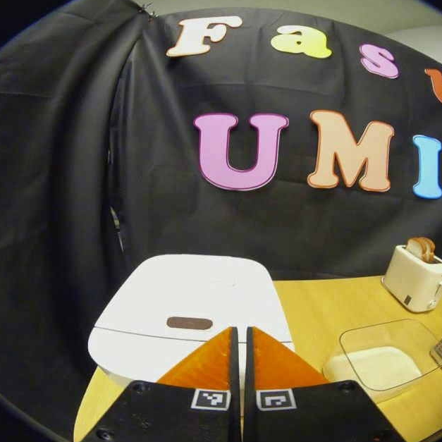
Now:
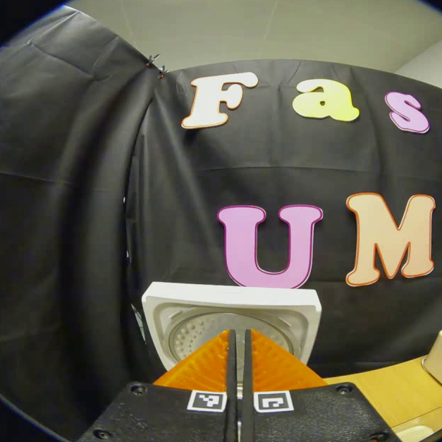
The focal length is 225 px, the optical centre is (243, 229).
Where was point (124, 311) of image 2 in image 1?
[104, 211]
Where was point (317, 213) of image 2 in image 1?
[284, 121]
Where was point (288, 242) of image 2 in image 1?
[257, 144]
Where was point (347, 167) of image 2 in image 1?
[314, 90]
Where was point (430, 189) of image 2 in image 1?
[391, 121]
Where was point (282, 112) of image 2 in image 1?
[260, 46]
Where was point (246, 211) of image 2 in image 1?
[220, 117]
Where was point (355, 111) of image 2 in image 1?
[328, 51]
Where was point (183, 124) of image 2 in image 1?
[168, 53]
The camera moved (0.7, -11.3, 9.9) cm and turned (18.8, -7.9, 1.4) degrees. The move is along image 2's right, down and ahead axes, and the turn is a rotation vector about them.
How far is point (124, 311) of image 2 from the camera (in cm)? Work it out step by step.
Same point in image 1: (104, 211)
Lens distortion: too large to triangulate
Depth by eye ~ 57.9 cm
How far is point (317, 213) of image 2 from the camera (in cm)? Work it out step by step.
Same point in image 1: (284, 121)
Lens distortion: too large to triangulate
Depth by eye ~ 60.8 cm
